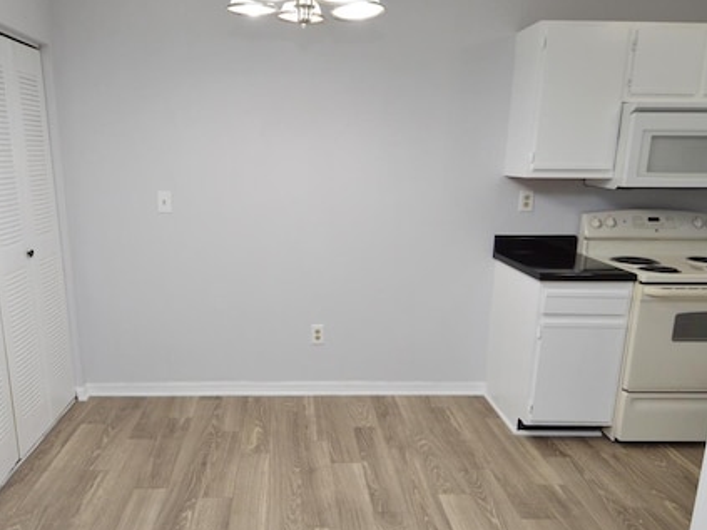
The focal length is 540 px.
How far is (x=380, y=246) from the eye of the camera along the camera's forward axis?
3.34 metres

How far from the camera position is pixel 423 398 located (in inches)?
137

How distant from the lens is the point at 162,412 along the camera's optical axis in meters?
3.09

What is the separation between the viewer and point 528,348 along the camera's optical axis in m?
2.98

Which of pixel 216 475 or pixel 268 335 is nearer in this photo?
pixel 216 475

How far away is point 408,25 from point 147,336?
94.1 inches

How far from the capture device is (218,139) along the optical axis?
10.1ft

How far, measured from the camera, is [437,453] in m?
2.82

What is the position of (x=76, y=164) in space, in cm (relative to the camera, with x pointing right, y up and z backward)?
(-163, 59, -299)

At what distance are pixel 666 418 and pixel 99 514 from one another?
9.34ft

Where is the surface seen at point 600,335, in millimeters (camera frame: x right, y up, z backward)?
(1251, -368, -2943)

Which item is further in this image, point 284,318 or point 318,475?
point 284,318

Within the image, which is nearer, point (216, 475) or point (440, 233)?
point (216, 475)

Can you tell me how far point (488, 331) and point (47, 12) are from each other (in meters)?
3.16

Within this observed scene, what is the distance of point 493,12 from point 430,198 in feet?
3.45

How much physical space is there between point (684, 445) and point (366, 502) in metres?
1.81

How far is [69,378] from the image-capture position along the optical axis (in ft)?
10.1

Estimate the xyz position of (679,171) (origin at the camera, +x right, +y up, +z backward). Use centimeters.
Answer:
(165, 47, -304)

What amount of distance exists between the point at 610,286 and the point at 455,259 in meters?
0.85

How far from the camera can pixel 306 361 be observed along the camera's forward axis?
3420mm

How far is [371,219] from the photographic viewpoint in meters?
3.30
